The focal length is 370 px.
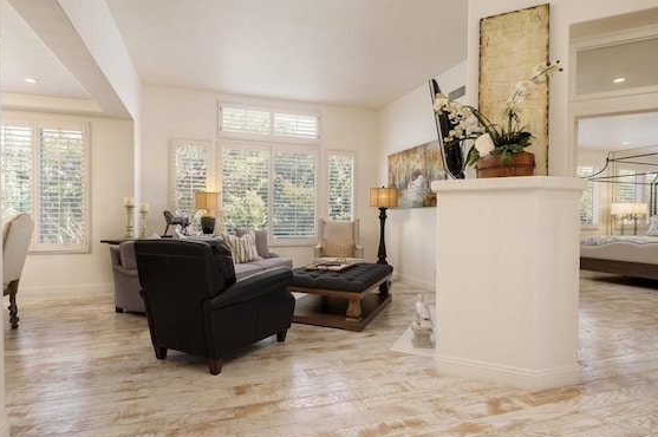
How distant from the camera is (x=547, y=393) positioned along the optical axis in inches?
85.7

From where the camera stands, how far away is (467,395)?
2150mm

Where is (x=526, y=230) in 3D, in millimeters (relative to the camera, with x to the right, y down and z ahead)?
(1181, 76, 2235)

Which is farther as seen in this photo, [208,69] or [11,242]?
[208,69]

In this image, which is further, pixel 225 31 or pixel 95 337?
pixel 225 31

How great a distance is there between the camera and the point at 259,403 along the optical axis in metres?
2.04

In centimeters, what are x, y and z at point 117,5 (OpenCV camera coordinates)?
(-194, -195, 348)

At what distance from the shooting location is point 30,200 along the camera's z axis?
16.0 ft

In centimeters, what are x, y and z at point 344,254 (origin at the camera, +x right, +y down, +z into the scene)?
(24, 55, 567)

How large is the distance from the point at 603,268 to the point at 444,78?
443cm

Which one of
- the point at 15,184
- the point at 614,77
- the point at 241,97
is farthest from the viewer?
the point at 241,97

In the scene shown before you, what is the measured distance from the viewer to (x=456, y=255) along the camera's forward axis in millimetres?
2430

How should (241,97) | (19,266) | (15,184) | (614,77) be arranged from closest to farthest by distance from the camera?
(614,77)
(19,266)
(15,184)
(241,97)

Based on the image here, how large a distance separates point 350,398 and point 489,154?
175 centimetres

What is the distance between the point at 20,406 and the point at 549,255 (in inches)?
123

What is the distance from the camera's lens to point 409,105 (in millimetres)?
5892

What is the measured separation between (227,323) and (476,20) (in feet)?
9.31

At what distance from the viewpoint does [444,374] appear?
243 centimetres

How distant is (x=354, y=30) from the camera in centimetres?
394

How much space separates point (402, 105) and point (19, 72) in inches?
197

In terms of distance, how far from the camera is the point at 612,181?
9.03 metres

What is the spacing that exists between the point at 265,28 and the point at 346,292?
279 cm

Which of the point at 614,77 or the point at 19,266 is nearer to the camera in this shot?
the point at 614,77
